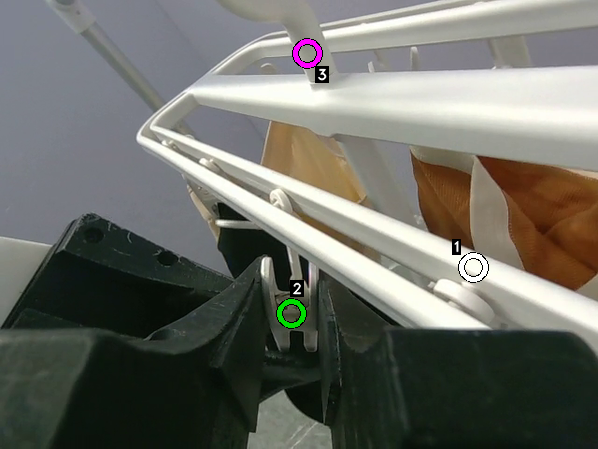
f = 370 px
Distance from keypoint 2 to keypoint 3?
roughly 9.9 cm
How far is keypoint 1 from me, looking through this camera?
roughly 8.1 cm
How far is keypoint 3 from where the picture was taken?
roughly 14.0 cm
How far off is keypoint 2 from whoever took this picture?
roughly 13.9 cm
